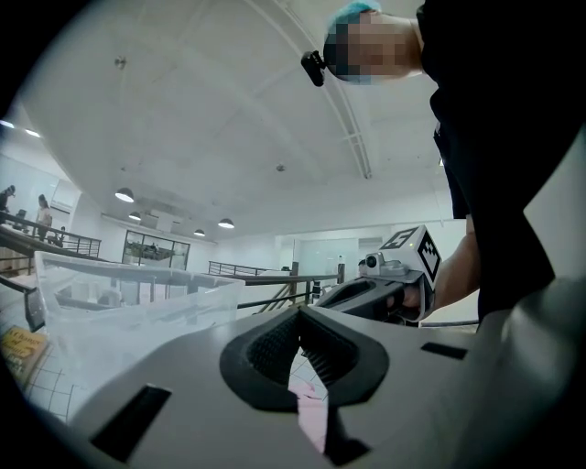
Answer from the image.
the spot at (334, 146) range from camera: 2.59 m
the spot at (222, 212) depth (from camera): 5.76 m
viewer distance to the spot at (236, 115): 1.98 m
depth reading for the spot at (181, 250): 5.81 m
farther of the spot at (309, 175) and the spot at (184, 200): The spot at (184, 200)
